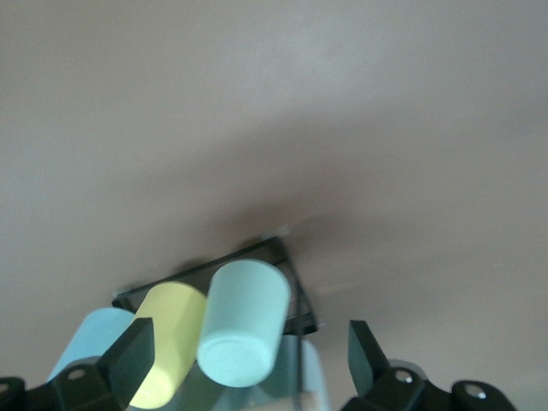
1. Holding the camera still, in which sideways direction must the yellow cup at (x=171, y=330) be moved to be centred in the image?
right
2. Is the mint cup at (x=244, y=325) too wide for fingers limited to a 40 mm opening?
yes
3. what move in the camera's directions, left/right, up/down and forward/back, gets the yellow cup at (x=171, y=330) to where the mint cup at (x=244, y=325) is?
right by 65 mm, up by 17 mm, back by 33 mm
